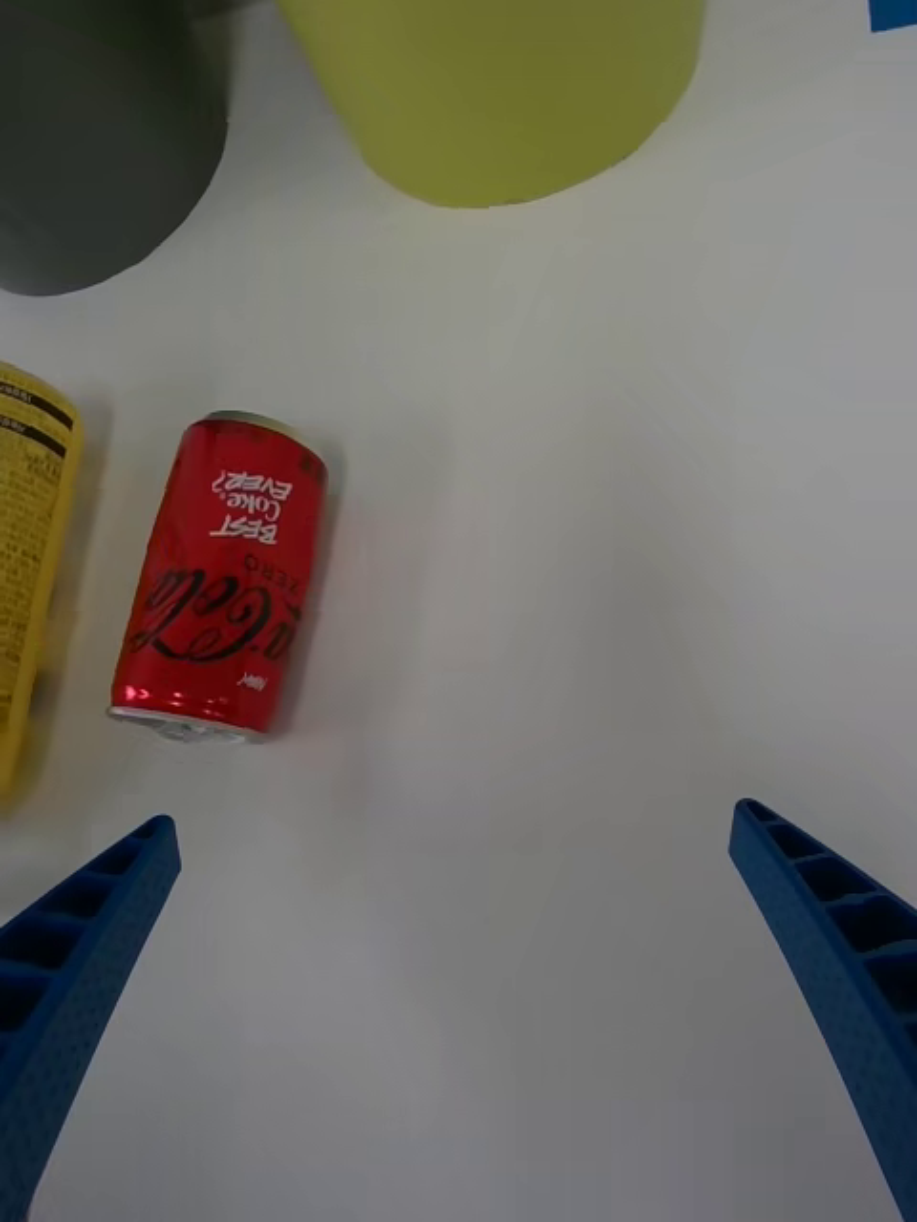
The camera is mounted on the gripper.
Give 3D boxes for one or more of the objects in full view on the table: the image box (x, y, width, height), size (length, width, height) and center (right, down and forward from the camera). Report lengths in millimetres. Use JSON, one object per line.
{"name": "red soda can", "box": [109, 412, 218, 329], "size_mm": [103, 42, 53], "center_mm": [-73, -8, 255]}

